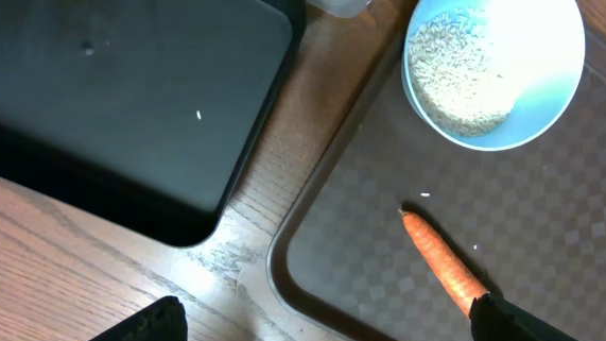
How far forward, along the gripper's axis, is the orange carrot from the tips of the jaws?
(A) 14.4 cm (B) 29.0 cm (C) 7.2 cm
(A)
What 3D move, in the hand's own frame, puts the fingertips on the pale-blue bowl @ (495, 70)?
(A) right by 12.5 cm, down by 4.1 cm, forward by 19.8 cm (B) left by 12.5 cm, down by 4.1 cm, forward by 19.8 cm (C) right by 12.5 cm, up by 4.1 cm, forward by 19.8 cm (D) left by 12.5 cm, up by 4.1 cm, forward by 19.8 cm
(C)
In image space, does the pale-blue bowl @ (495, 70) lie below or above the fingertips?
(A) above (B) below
(A)
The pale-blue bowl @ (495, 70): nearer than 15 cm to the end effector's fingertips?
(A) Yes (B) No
(B)
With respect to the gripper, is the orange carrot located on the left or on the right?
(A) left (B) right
(B)
